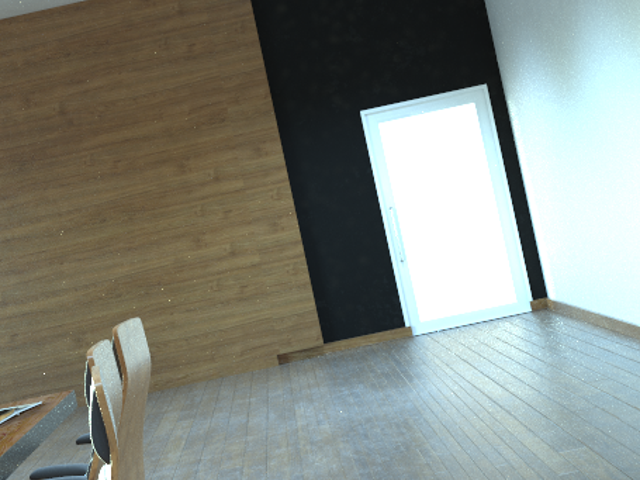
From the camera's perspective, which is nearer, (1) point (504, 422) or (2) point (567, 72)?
(1) point (504, 422)

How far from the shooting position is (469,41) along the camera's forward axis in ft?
38.6

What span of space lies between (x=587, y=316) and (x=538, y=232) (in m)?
1.50

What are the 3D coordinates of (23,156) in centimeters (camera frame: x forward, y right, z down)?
(1150, -278, -78)

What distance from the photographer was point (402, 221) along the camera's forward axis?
11.8m

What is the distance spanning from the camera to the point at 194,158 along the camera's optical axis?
1157 centimetres

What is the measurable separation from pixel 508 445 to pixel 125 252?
19.3 ft

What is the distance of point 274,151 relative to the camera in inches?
457

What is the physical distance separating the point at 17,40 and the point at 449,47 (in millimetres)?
4043

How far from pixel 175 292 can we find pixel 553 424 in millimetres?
5511

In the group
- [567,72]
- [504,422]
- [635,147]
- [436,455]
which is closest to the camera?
[436,455]

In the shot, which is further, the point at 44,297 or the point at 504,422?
the point at 44,297

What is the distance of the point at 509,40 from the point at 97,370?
28.3ft

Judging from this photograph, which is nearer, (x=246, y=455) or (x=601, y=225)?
(x=246, y=455)

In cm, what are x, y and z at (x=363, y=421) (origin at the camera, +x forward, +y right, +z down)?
(793, 27, 114)

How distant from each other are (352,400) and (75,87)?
447cm

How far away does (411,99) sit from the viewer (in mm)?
11748

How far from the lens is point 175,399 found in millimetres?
10777

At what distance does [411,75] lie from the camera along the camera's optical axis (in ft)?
38.5

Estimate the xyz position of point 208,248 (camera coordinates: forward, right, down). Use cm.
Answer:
(1159, -104, 8)

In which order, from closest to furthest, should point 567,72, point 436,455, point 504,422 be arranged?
1. point 436,455
2. point 504,422
3. point 567,72

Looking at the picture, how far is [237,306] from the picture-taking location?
1162 cm

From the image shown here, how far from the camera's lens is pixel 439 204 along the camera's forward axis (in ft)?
38.7
